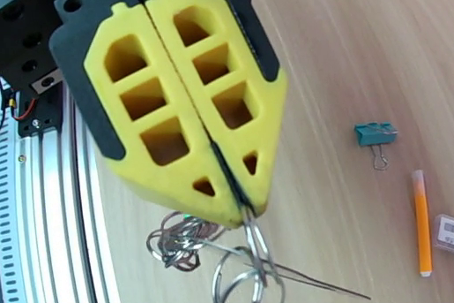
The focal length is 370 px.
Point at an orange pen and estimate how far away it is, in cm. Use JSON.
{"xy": [418, 179], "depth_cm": 43.5}
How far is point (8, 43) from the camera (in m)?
0.086
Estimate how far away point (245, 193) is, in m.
0.095
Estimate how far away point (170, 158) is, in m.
0.093
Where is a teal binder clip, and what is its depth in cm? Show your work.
Position in the image: (372, 134)
Endpoints: (375, 122), (377, 170)
Size in pixels = sqrt((377 - 375)^2 + (170 - 122)^2) = 48 px
True size ≈ 6.1 cm
Distance = focal length * true size / size in pixels = 370 * 6.1 / 48 = 47.0 cm
